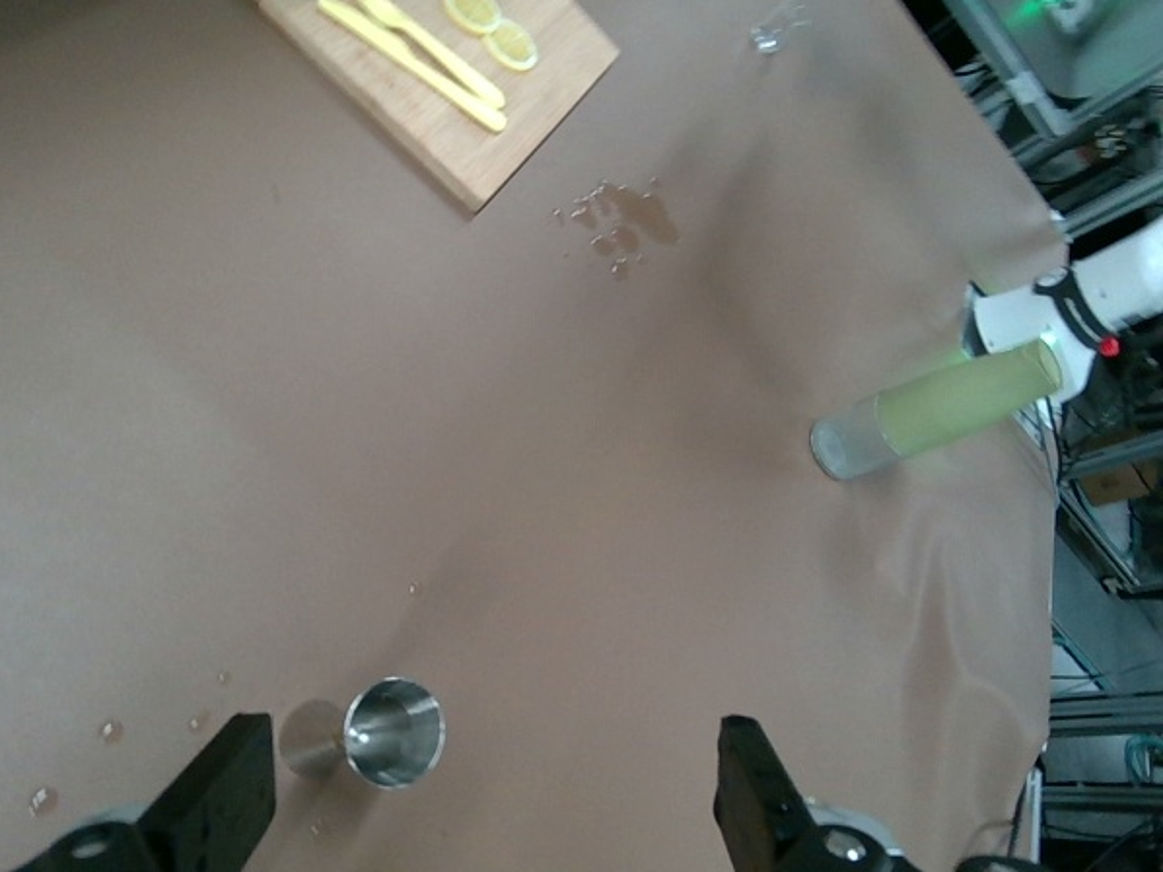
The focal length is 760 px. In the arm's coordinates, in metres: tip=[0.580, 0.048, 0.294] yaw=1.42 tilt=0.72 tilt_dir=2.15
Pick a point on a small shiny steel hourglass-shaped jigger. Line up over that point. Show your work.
Small shiny steel hourglass-shaped jigger: at (391, 732)
Spot straight below the gripper: (223, 736)
Error right in the picture ≈ 0.090 m
Error up in the picture ≈ 0.002 m
Picture right, in the arm's axes = (cos(yaw), sin(yaw)) = (cos(1.42), sin(1.42)) = (0.150, 0.989)
Picture up, in the arm's axes = (-sin(yaw), cos(yaw)) = (-0.989, 0.150)
Move = error right × picture right + error up × picture up = 0.090 × (0.150, 0.989) + 0.002 × (-0.989, 0.150) = (0.012, 0.089) m
Target = tip + move = (0.580, 0.048) + (0.012, 0.089) = (0.592, 0.137) m
Length of the move = √(0.012² + 0.089²) = 0.090 m
Lined up to begin with (within 0.02 m)? 0.090 ≥ 0.02, so no
